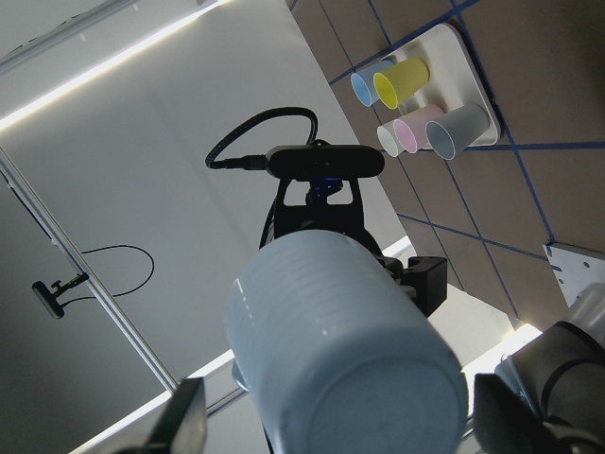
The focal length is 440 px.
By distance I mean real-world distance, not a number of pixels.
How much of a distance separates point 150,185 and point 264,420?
227.5 centimetres

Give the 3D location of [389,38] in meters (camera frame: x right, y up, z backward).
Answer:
(0.173, 0.381, -0.888)

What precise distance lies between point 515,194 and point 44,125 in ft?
7.092

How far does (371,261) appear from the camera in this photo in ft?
0.677

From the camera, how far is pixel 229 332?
19.8cm

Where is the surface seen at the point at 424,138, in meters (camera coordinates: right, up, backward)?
(0.235, 0.172, -0.857)

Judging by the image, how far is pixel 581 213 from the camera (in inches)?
26.60

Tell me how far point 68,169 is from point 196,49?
2.869ft

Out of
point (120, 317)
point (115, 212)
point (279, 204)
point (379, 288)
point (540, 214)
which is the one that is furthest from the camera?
point (115, 212)

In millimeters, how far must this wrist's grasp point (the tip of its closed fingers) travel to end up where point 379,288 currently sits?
41

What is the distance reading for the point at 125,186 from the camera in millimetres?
2261

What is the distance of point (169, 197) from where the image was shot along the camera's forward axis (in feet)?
7.586

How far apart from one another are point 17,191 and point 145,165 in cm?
106.8

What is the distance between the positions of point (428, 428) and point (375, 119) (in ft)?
3.620

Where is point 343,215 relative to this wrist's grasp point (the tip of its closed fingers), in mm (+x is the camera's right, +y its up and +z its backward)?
(17, 66, -158)

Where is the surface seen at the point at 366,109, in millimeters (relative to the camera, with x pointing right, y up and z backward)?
(170, 324, -1208)

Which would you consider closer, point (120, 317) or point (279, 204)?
point (279, 204)

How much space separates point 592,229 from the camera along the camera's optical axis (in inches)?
26.54

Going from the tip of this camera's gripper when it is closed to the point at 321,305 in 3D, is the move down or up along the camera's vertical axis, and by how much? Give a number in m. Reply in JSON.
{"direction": "up", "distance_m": 0.029}

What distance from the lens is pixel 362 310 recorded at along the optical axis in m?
0.154

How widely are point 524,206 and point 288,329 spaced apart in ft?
2.511

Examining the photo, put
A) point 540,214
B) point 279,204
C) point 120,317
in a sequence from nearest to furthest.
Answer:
point 279,204 → point 540,214 → point 120,317

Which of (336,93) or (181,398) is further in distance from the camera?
(336,93)

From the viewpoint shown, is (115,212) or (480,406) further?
(115,212)

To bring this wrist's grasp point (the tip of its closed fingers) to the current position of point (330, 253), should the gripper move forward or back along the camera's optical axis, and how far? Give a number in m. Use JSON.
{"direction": "forward", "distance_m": 0.035}

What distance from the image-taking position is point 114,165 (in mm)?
2229

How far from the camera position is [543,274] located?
871mm
